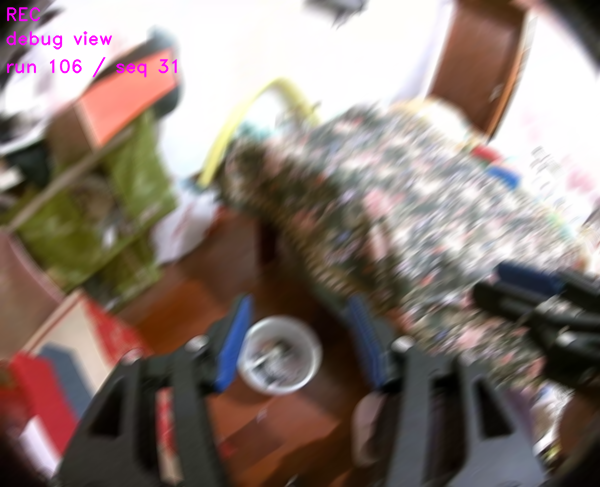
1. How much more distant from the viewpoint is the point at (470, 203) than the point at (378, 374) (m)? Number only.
0.415
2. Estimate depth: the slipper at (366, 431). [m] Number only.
0.475
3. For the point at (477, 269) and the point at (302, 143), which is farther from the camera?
point at (302, 143)
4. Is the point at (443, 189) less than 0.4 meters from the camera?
Nope
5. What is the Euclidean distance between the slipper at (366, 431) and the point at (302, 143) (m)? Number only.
0.800
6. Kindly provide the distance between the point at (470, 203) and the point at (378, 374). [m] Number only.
0.614
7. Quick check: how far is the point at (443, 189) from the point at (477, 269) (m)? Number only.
0.249
